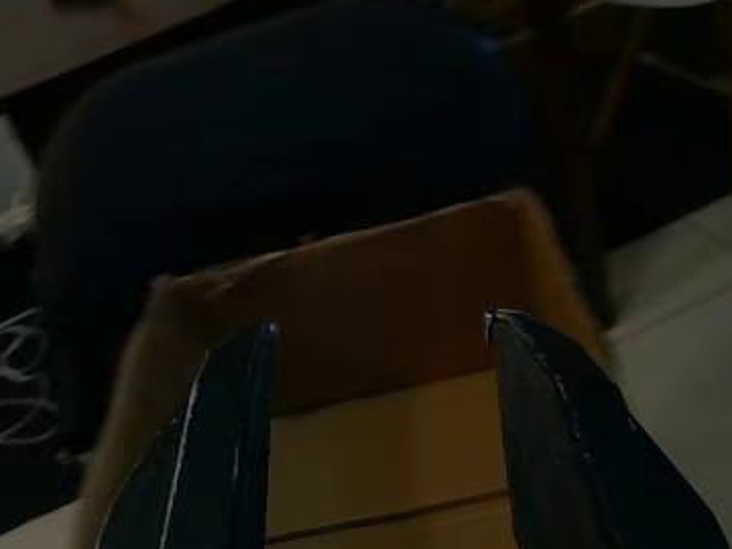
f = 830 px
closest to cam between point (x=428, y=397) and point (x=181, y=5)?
point (x=428, y=397)

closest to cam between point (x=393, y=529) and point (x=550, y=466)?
point (x=550, y=466)

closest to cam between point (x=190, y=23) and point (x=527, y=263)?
point (x=527, y=263)

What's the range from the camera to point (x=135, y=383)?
56.9 centimetres

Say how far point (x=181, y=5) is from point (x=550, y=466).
87.3 centimetres

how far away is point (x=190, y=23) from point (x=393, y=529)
52.6 centimetres

